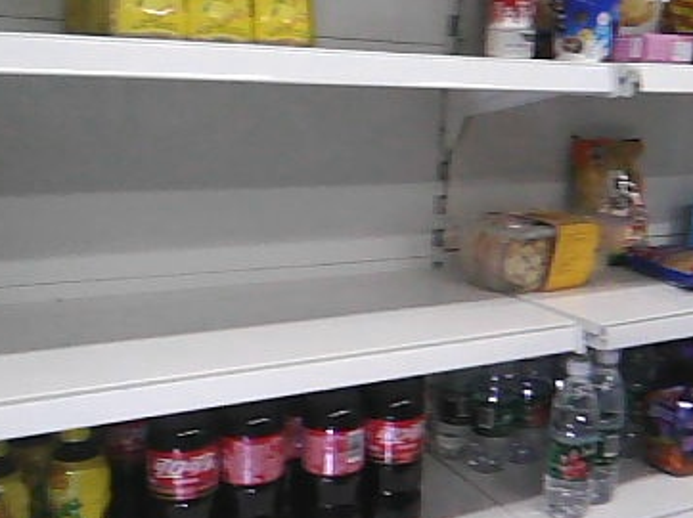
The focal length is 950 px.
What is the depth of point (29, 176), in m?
1.073
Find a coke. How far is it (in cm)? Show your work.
Position in the image: (180, 455)
Edges: (147, 496), (212, 494)
Apparent size = sqrt((212 - 147)^2 + (496 - 494)^2) = 65 px
Actual size ≈ 6.9 cm
Distance from the camera = focal length * actual size / apparent size = 950 * 6.9 / 65 = 100.8 cm
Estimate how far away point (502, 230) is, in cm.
123.2
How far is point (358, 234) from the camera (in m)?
1.318
